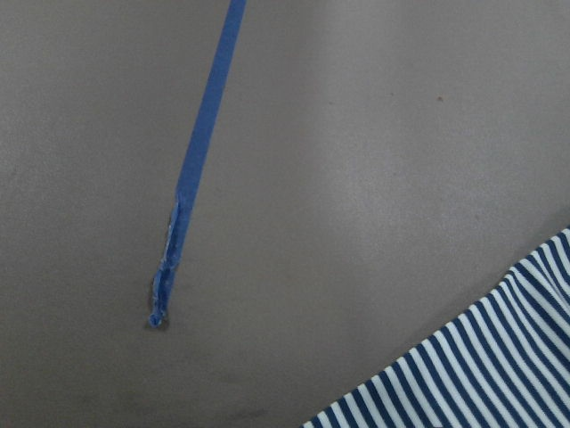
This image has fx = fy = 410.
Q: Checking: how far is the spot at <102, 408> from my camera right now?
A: 154 millimeters, roughly.
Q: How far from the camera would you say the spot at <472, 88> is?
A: About 233 millimeters.
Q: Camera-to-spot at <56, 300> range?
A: Its depth is about 170 millimeters.
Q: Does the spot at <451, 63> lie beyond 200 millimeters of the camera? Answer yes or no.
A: yes
